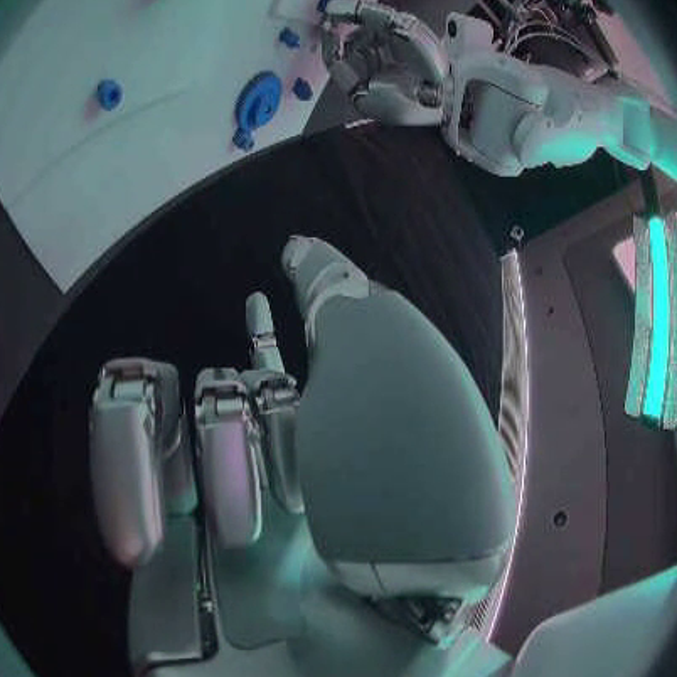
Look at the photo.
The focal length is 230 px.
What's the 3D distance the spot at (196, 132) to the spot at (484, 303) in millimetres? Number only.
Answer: 1719
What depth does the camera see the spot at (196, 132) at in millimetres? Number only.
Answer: 155
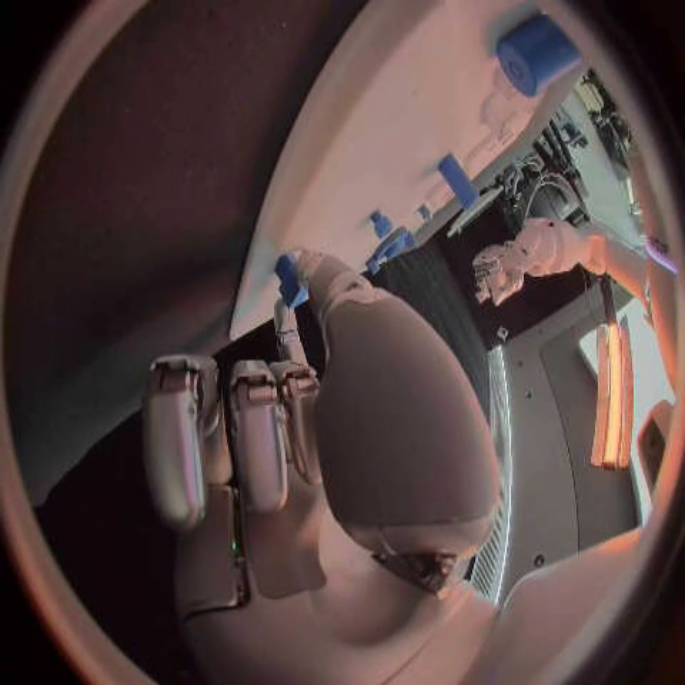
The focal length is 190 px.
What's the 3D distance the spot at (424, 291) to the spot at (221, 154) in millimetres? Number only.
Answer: 1427
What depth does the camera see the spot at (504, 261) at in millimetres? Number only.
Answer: 290
